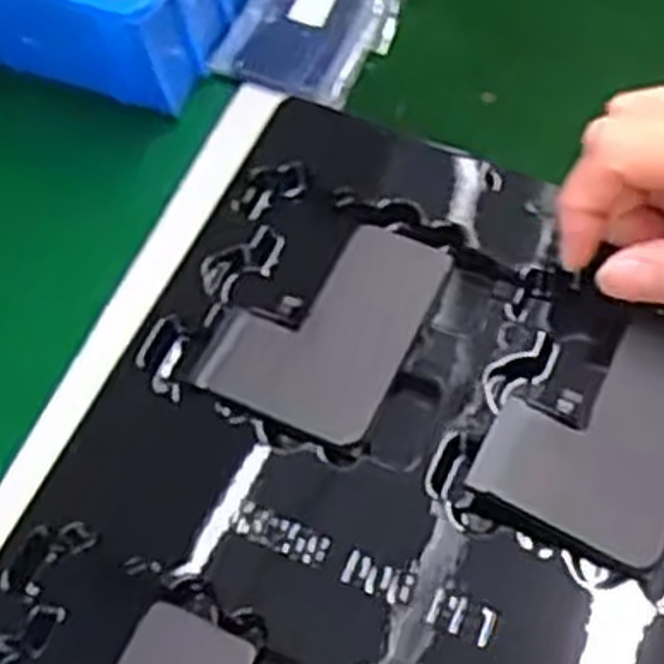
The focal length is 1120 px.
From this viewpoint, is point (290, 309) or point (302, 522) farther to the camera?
point (290, 309)

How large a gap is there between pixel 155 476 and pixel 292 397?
48 mm

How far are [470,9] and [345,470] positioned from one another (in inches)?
9.92

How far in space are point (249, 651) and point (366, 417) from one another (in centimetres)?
7.7

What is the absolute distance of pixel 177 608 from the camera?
0.338 m

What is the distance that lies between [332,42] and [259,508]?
0.234 meters

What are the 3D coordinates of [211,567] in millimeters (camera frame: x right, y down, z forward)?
(-35, 68, 337)

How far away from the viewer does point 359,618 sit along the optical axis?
32.5 centimetres

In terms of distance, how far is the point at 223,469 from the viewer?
1.147 feet

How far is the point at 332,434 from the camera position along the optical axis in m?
0.355

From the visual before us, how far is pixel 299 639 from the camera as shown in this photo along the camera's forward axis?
0.328m

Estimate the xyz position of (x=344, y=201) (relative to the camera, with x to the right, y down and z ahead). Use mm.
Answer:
(4, -46, 389)

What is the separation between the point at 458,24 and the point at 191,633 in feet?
0.965

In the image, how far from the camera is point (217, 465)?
0.351 metres

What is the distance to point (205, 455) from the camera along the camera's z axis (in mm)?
353

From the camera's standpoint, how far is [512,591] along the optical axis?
322 mm

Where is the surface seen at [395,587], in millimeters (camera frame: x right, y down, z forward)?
(18, 72, 326)

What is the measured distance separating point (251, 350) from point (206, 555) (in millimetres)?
66

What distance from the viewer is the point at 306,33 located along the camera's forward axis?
49.3cm

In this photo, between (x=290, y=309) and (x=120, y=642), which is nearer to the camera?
(x=120, y=642)
